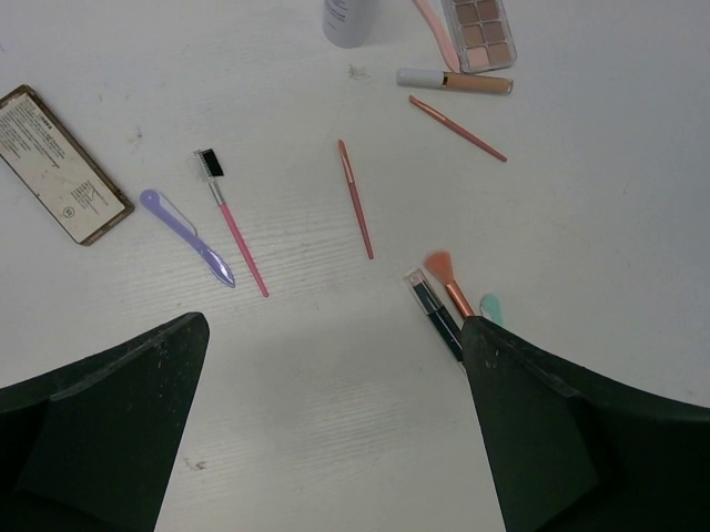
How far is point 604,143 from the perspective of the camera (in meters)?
0.402

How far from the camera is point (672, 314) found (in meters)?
0.399

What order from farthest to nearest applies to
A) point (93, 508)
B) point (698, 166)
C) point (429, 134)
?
point (698, 166) → point (429, 134) → point (93, 508)

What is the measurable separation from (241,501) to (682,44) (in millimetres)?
583

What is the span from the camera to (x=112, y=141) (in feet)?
1.158

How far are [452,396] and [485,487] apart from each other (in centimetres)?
8.3

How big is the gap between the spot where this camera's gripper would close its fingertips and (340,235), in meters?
0.225

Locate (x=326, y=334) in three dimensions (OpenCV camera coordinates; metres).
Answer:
(-0.020, 0.051, 0.362)

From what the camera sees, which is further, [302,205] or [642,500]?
[302,205]

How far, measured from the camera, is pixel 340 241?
36.8 cm

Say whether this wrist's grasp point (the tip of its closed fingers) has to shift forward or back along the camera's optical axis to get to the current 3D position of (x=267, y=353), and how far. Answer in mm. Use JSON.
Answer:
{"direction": "forward", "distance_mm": 206}

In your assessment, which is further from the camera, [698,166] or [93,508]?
[698,166]

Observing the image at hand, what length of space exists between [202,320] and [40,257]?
27.6 cm

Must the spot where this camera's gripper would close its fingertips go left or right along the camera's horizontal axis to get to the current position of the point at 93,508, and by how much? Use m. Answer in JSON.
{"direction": "left", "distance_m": 0.045}

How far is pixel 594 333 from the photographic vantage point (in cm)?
38.9

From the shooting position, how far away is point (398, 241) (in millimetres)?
374

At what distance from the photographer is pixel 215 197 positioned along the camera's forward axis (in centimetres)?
35.8

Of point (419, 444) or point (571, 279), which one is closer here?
point (419, 444)

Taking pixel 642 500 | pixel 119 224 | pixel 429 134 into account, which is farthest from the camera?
pixel 429 134

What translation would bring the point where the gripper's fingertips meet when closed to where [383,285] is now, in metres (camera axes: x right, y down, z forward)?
(0.033, -0.006, 0.221)

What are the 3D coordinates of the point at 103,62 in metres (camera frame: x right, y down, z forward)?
(-0.205, -0.175, 0.356)

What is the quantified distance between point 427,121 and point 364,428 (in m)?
0.271

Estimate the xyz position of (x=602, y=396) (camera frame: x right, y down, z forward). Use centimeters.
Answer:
(4.5, 2.2, 7.7)

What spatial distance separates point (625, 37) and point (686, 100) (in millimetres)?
85

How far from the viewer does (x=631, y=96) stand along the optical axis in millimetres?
409

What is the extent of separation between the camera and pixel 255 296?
35.8 cm
